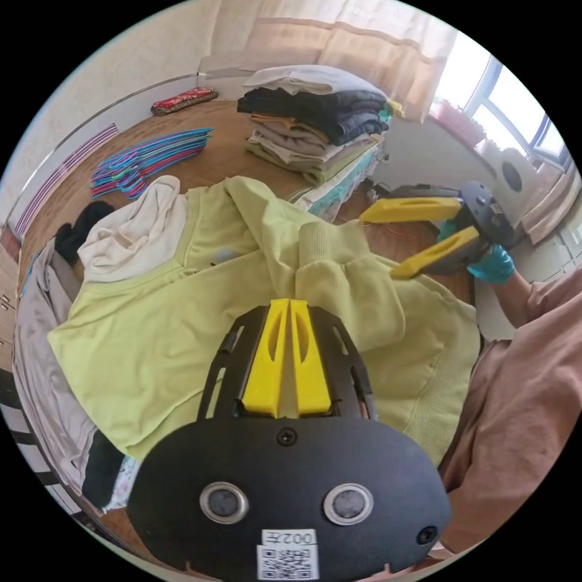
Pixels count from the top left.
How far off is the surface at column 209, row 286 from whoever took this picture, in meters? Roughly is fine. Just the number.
0.27

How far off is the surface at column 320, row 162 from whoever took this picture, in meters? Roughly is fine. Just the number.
0.43

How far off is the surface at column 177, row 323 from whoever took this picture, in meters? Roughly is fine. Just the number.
0.24

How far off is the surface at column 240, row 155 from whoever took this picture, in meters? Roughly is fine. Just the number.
0.50

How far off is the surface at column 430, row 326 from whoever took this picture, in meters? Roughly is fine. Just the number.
0.21

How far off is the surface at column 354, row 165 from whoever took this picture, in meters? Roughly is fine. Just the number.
0.63

